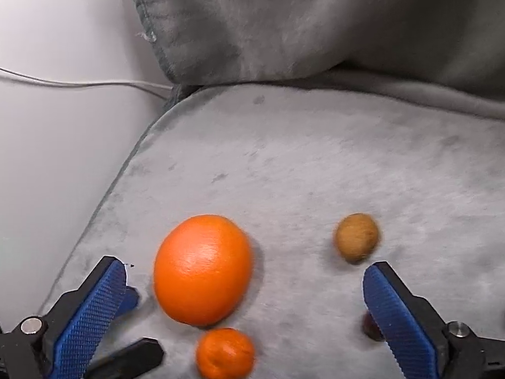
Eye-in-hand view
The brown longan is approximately 2.9 centimeters in width.
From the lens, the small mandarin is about 15.7 centimeters away.
